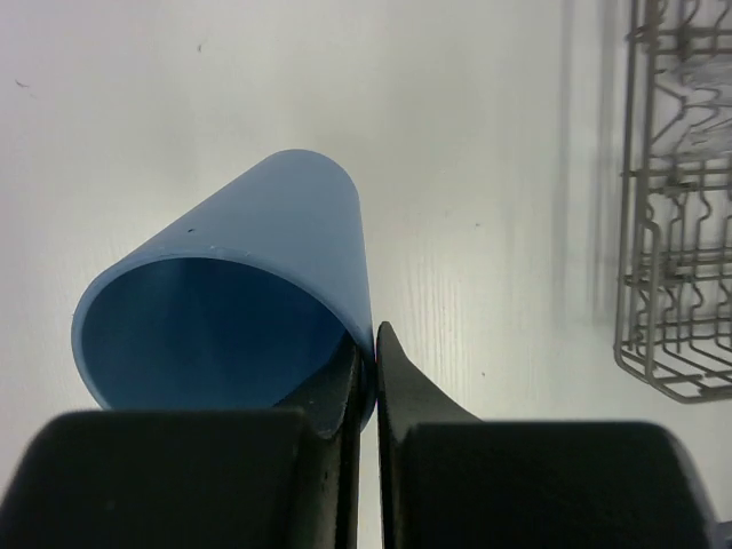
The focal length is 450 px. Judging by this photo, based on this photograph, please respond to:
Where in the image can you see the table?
(480, 173)

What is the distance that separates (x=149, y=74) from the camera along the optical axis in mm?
331

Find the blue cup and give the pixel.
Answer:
(230, 285)

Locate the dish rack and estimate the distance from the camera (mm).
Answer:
(675,230), 409 mm

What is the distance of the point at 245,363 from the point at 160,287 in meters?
0.044

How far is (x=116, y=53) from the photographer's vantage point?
12.82 inches

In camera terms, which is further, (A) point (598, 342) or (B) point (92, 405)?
(A) point (598, 342)

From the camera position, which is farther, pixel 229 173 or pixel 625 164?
pixel 625 164

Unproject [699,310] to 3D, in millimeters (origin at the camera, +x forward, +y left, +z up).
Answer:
(425, -314, -33)

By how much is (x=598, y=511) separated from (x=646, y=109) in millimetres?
451

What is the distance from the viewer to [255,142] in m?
0.350

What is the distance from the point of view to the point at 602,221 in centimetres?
40.1

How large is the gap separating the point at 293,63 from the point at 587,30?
9.63 inches

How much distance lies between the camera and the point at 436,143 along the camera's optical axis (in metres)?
0.369

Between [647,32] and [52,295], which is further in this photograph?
[647,32]

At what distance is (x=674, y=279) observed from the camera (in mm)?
414

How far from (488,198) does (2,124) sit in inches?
14.85

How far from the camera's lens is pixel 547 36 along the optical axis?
0.365 meters

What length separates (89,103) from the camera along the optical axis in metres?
0.329

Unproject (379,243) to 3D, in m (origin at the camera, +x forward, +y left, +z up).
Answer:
(0.377, -0.006, 0.028)
